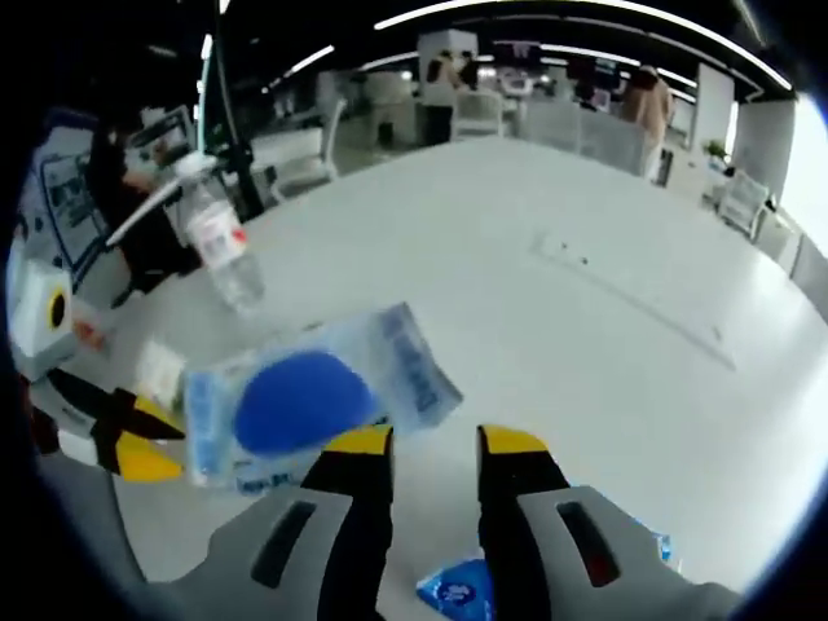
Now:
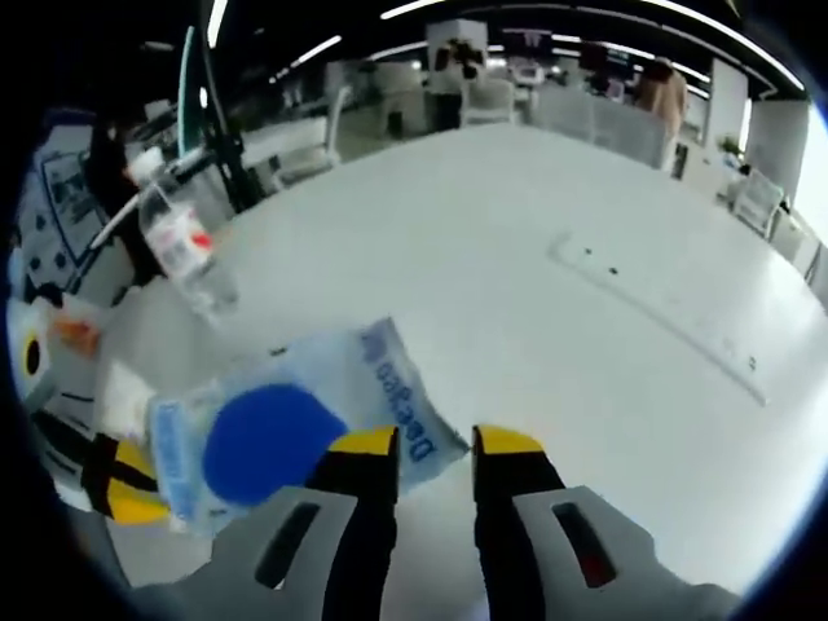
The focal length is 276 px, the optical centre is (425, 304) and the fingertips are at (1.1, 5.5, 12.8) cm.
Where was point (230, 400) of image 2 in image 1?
[264, 368]
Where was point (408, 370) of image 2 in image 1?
[420, 339]
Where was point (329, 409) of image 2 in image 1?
[354, 372]
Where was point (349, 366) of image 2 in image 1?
[372, 339]
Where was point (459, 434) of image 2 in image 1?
[456, 393]
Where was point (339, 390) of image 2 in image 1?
[363, 357]
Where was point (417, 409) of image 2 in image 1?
[425, 370]
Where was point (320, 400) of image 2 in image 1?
[347, 365]
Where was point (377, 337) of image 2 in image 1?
[394, 317]
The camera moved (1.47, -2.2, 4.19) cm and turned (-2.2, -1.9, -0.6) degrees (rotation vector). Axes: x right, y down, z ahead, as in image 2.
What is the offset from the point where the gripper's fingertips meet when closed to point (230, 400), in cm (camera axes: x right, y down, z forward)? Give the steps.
Same point in image 1: (264, 368)
Lens distortion: too large to triangulate
Depth: about 14.2 cm
Right of the camera: about -13.0 cm
Down from the camera: about 6.4 cm
From the fingertips = (right, down, depth) - fingertips = (-13.0, 6.4, 14.2) - (1.1, 5.5, 12.8) = (-14.1, 0.9, 1.4) cm
Would the fingertips close on that exact spot? no
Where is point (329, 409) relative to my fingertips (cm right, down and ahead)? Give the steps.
Same point in image 1: (354, 372)
Lens distortion: too large to triangulate
Depth: about 14.1 cm
Right of the camera: about -5.4 cm
Down from the camera: about 6.0 cm
From the fingertips = (right, down, depth) - fingertips = (-5.4, 6.0, 14.1) - (1.1, 5.5, 12.8) = (-6.5, 0.5, 1.3) cm
Would the fingertips close on that exact spot? no
